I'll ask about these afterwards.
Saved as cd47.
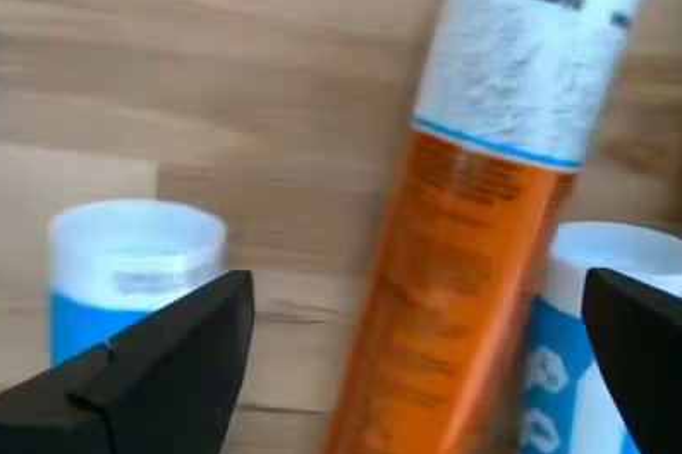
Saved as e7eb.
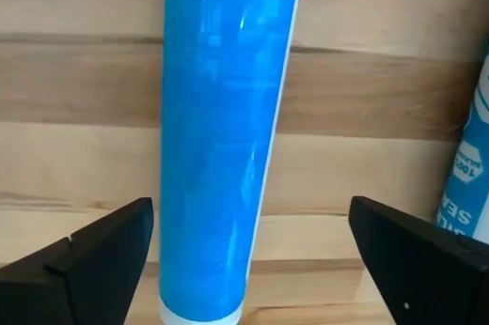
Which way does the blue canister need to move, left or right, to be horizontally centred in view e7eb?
Left
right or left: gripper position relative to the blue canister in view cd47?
Right
